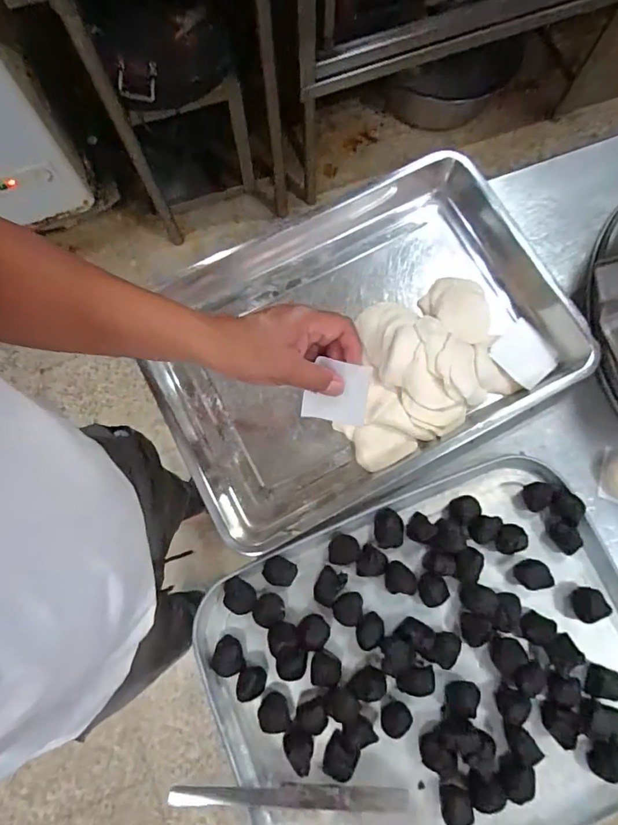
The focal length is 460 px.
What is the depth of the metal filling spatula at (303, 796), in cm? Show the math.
Endpoints: (169, 793), (409, 799)
True size ≈ 24.2 cm
Apparent size = √((409 − 169)² + (799 − 793)²) = 240 px
Distance = focal length × true size ÷ apparent size = 460 × 24.2 ÷ 240 = 46.4 cm
